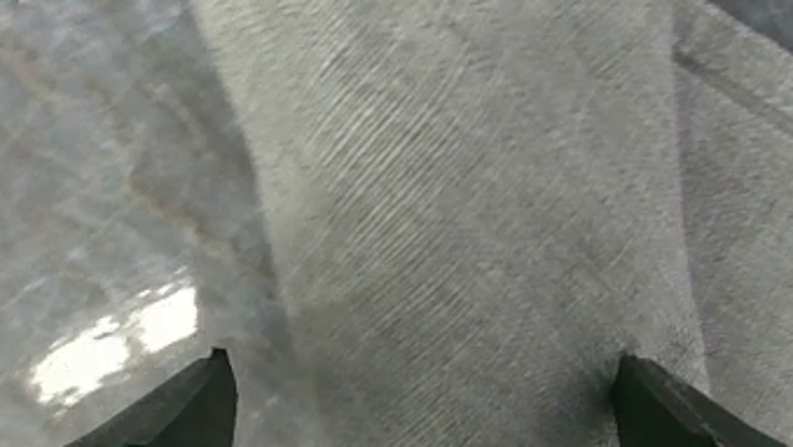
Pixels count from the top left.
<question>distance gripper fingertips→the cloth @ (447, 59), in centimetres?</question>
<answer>5.2 cm.</answer>
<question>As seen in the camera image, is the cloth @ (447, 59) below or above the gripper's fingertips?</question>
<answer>Above.</answer>
